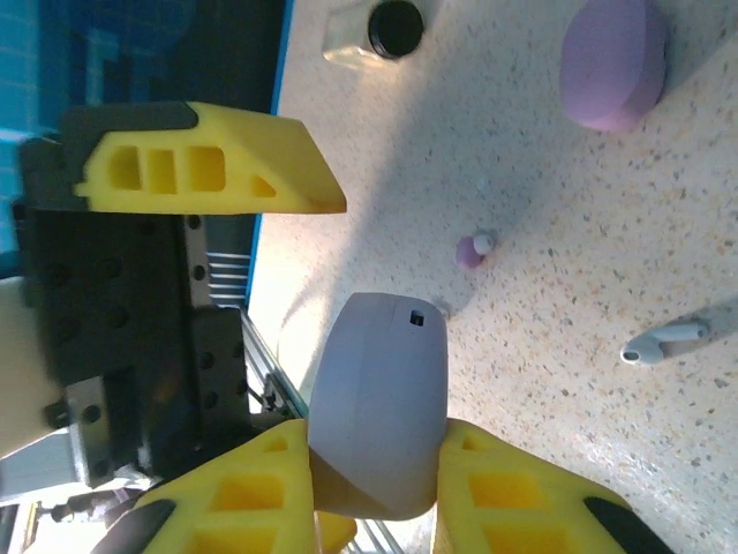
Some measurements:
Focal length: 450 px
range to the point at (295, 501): 0.063 m.
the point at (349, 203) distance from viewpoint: 0.450 m.
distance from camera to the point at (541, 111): 0.254 m.
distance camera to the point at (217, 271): 0.762 m.
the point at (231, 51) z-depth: 0.664 m.
